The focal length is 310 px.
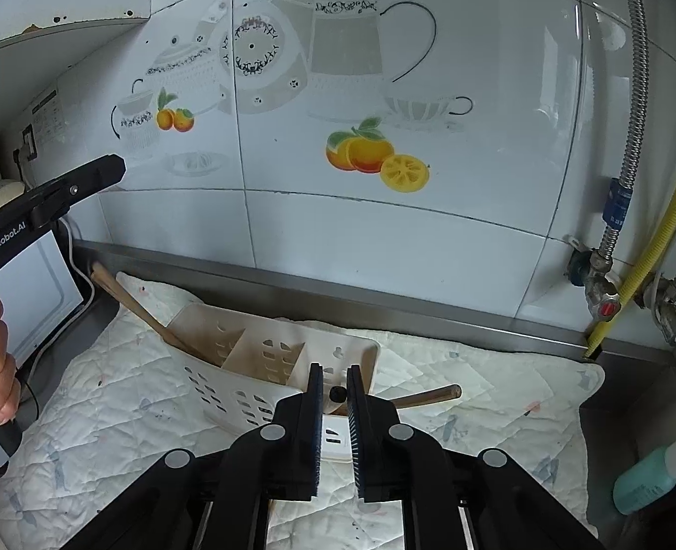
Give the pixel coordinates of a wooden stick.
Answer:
[142,307]

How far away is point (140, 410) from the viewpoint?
0.319 meters

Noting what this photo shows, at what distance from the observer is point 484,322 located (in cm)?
31.7

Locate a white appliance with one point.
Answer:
(32, 292)

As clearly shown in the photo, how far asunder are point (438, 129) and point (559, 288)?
0.712 feet

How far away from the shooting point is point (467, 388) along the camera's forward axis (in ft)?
1.116

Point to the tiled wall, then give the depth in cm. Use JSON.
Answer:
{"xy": [381, 182], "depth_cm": 28.6}

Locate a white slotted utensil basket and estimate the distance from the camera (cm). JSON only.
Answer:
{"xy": [252, 362], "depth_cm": 28.7}

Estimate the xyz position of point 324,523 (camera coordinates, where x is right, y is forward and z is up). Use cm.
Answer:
(-1.2, 23.0, -24.3)

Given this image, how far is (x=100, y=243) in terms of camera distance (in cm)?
48.1

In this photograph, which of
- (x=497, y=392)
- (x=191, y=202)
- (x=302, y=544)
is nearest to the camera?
(x=302, y=544)

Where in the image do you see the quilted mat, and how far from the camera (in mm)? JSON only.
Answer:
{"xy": [132, 437], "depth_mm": 285}

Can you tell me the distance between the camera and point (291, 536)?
216 millimetres

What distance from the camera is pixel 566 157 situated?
0.210 metres

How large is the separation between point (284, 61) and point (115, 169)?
0.613 ft

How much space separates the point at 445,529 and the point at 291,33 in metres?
0.336

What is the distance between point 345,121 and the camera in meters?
0.262

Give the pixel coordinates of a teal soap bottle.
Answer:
(651, 477)

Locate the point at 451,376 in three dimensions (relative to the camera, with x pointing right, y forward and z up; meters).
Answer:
(0.138, 0.339, -0.121)

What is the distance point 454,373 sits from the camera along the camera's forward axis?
337 mm

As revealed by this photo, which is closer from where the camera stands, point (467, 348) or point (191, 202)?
point (467, 348)

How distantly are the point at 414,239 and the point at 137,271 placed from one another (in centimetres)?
44.3

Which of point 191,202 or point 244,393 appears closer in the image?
point 244,393
